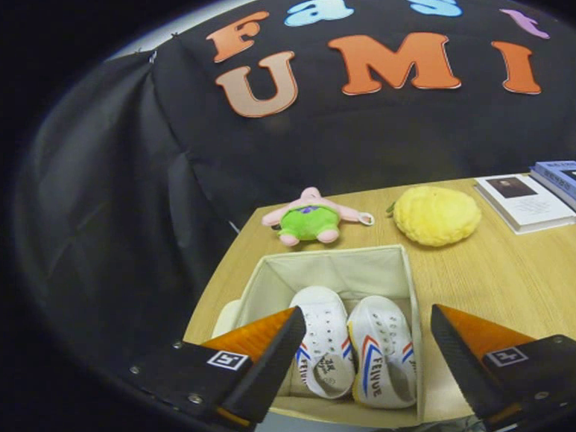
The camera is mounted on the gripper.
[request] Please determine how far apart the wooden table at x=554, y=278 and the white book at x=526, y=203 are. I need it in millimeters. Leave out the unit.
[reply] 247
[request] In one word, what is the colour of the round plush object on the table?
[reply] Yellow
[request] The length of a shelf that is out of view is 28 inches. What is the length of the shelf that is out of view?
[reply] The shelf is 28 inches long.
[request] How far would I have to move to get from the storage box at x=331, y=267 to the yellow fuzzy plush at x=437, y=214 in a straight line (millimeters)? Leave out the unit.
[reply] 221
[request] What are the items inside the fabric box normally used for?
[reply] Wearing on the feet.
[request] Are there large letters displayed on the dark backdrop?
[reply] Yes, there are.
